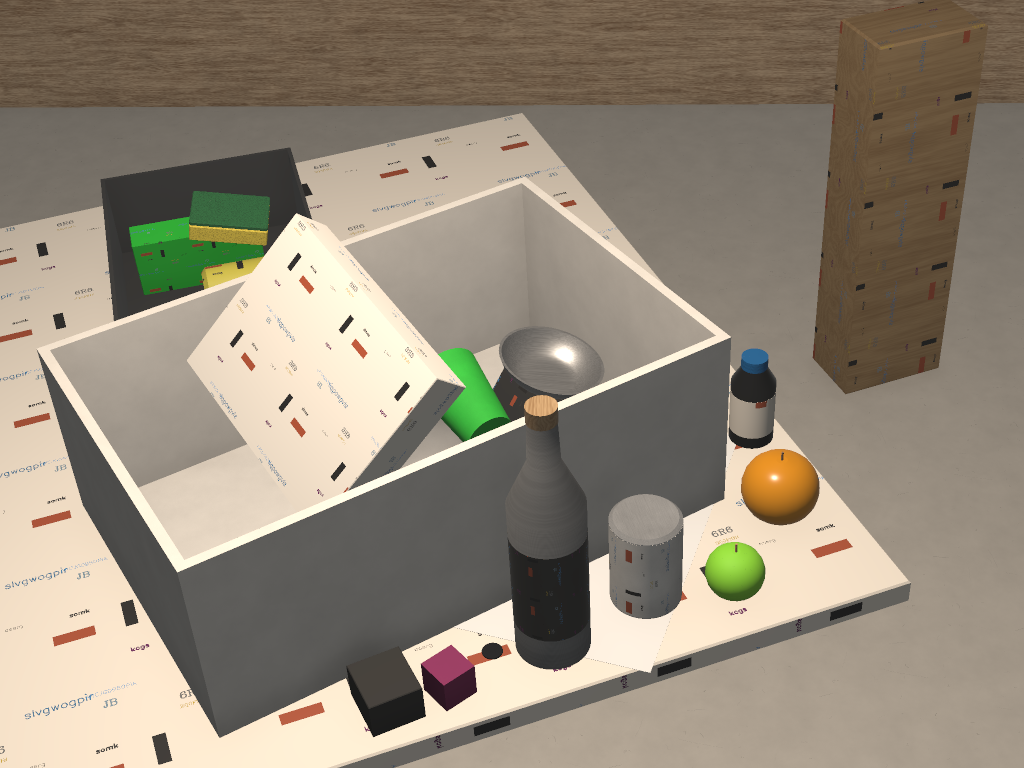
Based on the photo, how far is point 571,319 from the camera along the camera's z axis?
185.3 cm

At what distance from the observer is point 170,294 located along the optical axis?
2.081 metres

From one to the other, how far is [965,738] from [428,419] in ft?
4.037

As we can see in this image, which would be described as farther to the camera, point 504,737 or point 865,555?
point 504,737

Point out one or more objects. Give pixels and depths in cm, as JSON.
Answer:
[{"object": "box", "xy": [386, 691], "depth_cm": 145.6}, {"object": "bowl", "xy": [550, 361], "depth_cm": 170.2}]

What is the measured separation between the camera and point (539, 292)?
6.246 feet

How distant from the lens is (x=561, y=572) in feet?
4.734

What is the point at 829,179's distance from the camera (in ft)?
9.297

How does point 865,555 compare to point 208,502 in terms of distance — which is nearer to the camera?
point 865,555

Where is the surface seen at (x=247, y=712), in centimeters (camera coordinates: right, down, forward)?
(-25.2, 31.3, 147.8)

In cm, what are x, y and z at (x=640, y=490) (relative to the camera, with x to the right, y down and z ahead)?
(13.4, 11.1, 162.1)

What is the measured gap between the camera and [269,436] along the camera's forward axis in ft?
5.152

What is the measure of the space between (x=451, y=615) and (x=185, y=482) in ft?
1.293

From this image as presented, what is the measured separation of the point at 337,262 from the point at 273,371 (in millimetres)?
131

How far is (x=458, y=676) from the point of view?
1473 mm

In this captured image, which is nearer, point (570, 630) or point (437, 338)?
point (570, 630)

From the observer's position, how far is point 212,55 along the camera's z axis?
13.156ft

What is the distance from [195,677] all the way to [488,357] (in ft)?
2.029
